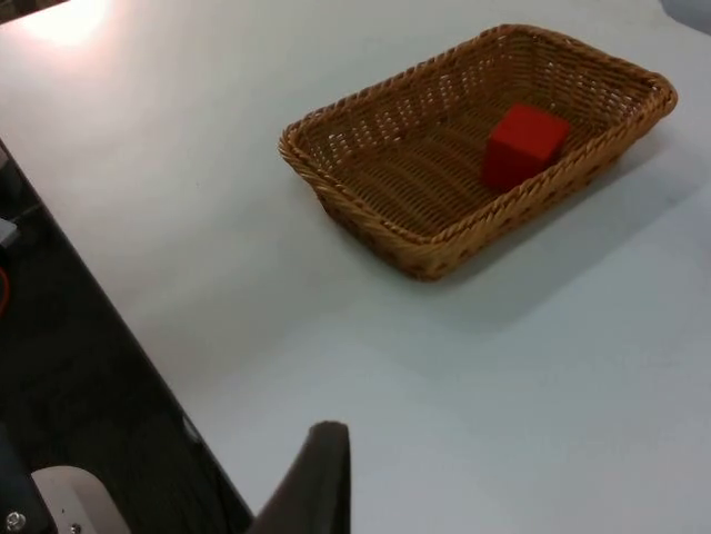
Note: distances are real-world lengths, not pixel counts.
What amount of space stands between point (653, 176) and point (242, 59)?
0.442 m

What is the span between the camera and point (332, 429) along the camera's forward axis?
110mm

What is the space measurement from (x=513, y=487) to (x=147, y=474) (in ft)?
3.180

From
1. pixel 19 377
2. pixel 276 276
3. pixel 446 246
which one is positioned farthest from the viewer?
pixel 19 377

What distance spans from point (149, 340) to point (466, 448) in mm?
234

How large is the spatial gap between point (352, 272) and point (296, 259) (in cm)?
4.8

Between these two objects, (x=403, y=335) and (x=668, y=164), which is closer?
(x=403, y=335)

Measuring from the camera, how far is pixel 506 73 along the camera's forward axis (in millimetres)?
663

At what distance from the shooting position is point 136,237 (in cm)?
56.1

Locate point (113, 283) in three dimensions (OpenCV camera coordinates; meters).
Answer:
(-0.186, -0.003, 0.527)

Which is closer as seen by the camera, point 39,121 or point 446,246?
point 446,246

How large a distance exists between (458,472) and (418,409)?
4.9cm

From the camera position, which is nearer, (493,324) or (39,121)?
(493,324)

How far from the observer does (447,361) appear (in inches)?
18.29

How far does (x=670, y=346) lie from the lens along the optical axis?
0.467 meters

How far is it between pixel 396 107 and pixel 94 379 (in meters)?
1.011

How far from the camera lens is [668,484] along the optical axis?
400mm

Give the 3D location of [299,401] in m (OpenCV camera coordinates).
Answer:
(-0.036, 0.076, 0.447)

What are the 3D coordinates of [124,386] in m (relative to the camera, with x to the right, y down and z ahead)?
(-0.456, 0.199, 1.355)

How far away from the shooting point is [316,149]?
1.867 ft

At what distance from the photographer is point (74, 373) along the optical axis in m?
1.383

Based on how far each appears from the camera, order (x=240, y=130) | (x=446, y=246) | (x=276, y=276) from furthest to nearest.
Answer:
(x=240, y=130) > (x=276, y=276) > (x=446, y=246)

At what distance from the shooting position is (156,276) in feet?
1.738
